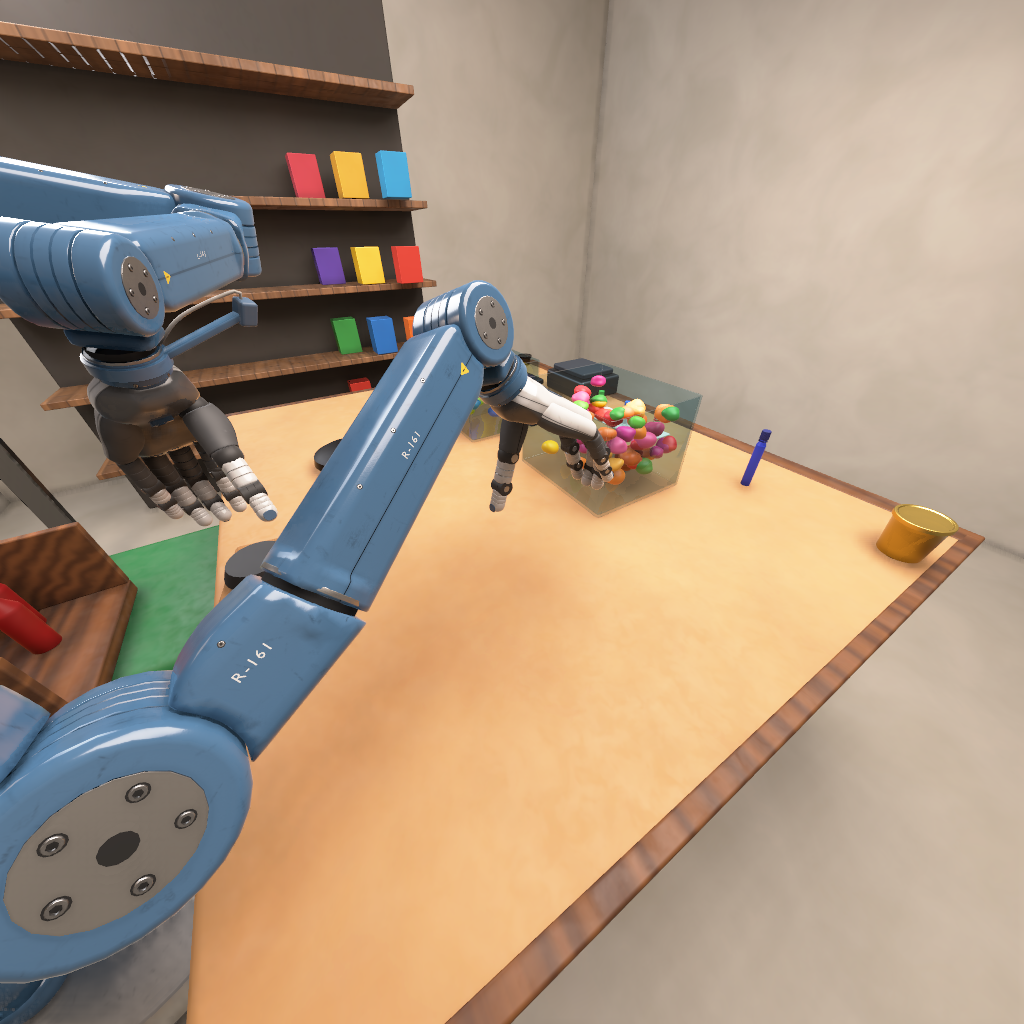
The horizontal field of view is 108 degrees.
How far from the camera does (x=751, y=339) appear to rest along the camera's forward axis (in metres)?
2.44

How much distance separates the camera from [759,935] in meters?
0.82

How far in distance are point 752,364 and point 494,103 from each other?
247.2cm

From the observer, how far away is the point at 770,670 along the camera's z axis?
0.56 metres

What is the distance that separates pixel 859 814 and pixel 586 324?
3782 millimetres

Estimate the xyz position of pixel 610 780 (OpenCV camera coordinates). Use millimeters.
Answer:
(120, 327, 451)

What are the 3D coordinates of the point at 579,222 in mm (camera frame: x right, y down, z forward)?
(583, -2500, 3199)

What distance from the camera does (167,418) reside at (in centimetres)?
41.7

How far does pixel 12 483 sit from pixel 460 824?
224.5 cm

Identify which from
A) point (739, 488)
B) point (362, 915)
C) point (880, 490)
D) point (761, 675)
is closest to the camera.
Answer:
point (362, 915)

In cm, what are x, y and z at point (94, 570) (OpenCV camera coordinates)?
(-106.7, 14.9, 94.6)

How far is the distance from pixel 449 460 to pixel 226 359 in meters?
1.78

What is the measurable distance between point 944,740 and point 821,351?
1.98m

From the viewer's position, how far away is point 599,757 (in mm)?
471

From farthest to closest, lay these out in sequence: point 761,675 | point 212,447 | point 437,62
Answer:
point 437,62, point 761,675, point 212,447

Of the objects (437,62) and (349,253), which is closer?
(349,253)

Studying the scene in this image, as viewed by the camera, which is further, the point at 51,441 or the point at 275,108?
the point at 51,441

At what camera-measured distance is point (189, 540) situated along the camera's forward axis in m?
1.20

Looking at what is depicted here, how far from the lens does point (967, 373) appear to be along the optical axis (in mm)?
1715

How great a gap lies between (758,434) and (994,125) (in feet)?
4.96

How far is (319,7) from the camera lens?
1.59m

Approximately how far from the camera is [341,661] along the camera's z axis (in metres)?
0.58

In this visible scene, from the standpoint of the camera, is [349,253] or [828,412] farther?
[828,412]
